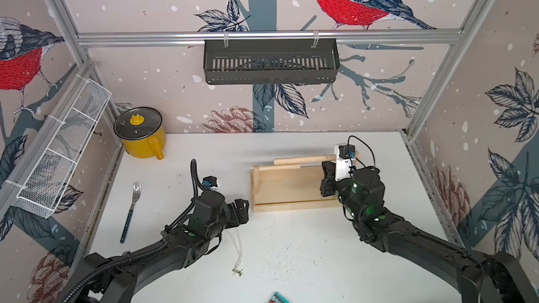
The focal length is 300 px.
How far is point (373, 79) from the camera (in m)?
1.094
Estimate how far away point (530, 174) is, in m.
0.703
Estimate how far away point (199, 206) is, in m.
0.683
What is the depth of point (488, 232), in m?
0.852
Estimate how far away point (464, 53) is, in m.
0.963
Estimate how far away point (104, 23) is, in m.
0.916
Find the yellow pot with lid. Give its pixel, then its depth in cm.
(141, 131), 108.3 cm
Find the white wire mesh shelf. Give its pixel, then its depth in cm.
(43, 189), 80.1 cm
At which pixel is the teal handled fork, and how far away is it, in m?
(136, 186), 1.055 m
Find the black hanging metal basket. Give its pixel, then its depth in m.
(244, 61), 1.077 m
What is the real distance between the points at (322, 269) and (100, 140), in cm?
90.5
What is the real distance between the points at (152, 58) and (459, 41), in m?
0.979
